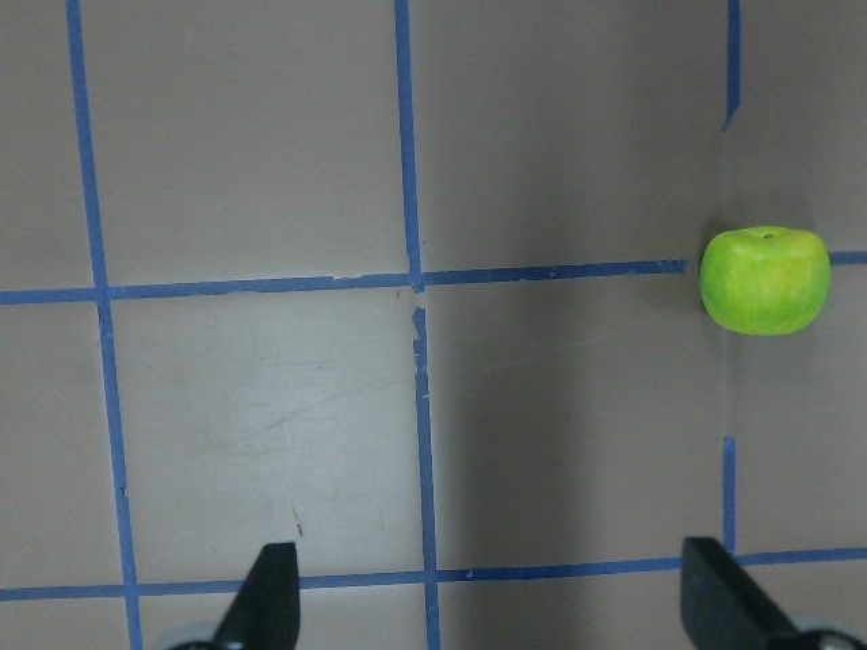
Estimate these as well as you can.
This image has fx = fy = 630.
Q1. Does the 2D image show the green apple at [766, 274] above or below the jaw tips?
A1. Above.

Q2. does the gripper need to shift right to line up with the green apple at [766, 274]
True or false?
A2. True.

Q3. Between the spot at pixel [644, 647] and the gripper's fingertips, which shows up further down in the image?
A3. The spot at pixel [644, 647].

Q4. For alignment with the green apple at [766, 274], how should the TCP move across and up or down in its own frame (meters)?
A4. Right: 0.200 m; up: 0.064 m.

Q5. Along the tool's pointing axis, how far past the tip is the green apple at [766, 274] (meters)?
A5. 0.259 m.

